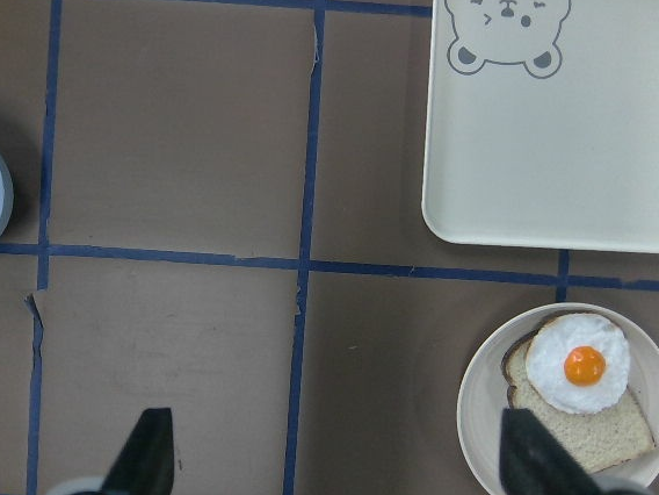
[request] right of the claw: the bread? (Y/N)
[reply] Y
[request] Under 87 cm from my fingertips to the tray at (541, 145)? (Y/N)
[reply] Y
[request] is the plate at (482, 397) left of the jaws
(Y/N)
[reply] N
[request] Find the distance between the plate at (482, 397) and the camera. [centimeters]
[reply] It's 49.6 cm away.
[request] what's the forward distance to the bread from the fingertips along the tool axis
[centimeters]
[reply] It's 30.5 cm.
